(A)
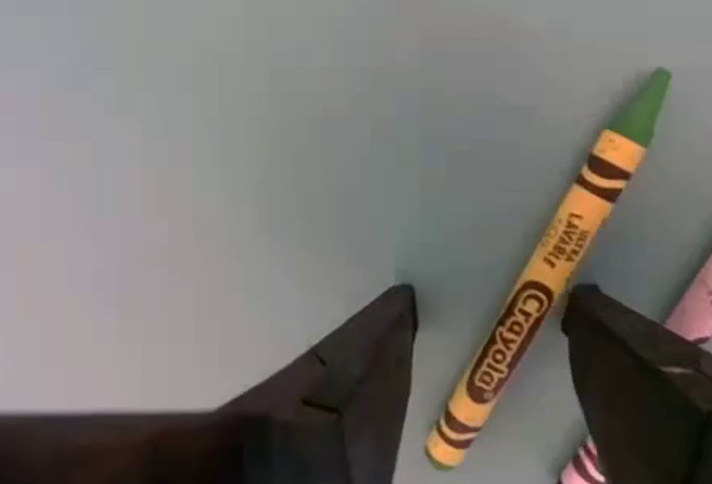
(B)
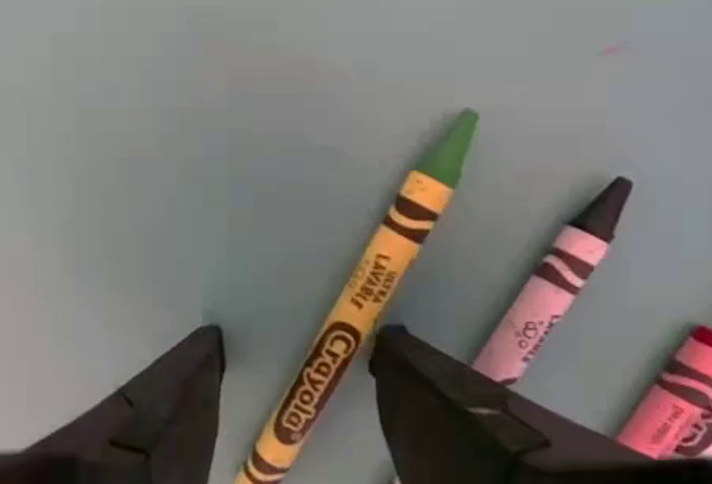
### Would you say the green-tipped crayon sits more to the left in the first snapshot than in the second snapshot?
no

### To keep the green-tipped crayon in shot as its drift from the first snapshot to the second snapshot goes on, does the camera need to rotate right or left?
left

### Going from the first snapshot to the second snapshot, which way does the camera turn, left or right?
right

